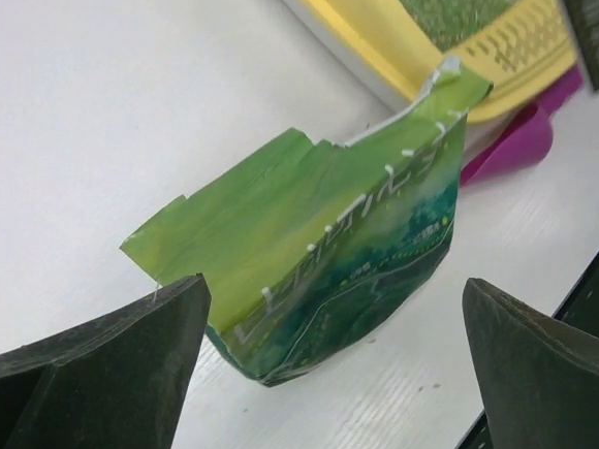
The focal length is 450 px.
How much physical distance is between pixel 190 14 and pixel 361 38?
19.8 cm

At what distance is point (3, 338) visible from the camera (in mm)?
391

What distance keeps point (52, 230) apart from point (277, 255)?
11.24 inches

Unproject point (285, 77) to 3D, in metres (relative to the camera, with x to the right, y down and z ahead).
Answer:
(-0.013, -0.147, 0.457)

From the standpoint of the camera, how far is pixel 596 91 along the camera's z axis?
0.709 feet

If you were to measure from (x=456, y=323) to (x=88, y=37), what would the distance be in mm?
448

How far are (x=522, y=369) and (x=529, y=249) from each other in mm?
369

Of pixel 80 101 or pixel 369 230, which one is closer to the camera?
pixel 369 230

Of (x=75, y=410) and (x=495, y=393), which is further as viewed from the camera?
(x=495, y=393)

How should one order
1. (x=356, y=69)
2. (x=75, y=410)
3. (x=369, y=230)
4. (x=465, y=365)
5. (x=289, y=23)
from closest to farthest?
(x=75, y=410), (x=369, y=230), (x=465, y=365), (x=356, y=69), (x=289, y=23)

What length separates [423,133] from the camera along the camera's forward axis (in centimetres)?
24.6

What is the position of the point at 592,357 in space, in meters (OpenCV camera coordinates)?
(0.053, 0.024, 0.074)

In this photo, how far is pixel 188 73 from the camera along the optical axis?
45.6cm

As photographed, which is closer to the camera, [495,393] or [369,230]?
[495,393]

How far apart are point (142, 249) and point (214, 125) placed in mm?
206

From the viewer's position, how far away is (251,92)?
45.2 centimetres

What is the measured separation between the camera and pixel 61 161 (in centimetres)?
43.1

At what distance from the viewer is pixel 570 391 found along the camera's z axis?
70 mm

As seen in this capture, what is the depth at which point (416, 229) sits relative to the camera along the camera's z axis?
28.7 centimetres

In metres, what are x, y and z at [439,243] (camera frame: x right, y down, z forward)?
(0.097, 0.013, 0.303)

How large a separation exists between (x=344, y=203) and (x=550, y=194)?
31.4 centimetres

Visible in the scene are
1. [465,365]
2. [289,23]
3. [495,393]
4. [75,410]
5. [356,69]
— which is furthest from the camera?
[289,23]

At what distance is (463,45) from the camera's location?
382mm
